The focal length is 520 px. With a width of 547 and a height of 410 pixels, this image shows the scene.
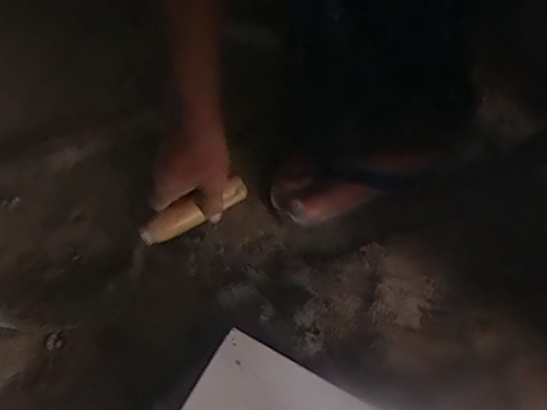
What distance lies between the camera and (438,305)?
21.77 inches

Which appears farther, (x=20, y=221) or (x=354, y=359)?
(x=20, y=221)

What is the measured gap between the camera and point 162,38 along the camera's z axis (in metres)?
0.779

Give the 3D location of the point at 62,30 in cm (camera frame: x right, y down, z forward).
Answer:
(-35.4, -29.2, 88.0)

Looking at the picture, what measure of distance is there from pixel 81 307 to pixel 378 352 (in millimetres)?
310

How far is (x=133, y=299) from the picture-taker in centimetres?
55.1

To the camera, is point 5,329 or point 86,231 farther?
point 86,231

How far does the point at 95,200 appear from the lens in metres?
0.615

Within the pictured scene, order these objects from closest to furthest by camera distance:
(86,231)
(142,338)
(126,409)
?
(126,409) < (142,338) < (86,231)

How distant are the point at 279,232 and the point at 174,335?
0.545 ft

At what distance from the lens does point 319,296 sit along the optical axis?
0.546 metres

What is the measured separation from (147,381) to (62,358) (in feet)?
0.344

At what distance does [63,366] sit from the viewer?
0.524 metres

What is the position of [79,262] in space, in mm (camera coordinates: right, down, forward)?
(-218, 65, 588)

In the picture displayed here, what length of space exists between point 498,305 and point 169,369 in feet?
1.109

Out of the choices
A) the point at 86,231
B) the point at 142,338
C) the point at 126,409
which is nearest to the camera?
the point at 126,409

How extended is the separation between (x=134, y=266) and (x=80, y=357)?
0.348ft

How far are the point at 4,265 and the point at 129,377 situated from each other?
21.2cm

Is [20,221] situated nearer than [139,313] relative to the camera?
No

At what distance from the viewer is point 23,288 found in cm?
56.5

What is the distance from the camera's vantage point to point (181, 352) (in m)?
0.503

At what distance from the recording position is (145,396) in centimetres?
47.9

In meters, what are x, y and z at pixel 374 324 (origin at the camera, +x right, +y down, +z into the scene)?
(0.104, 0.124, 0.541)
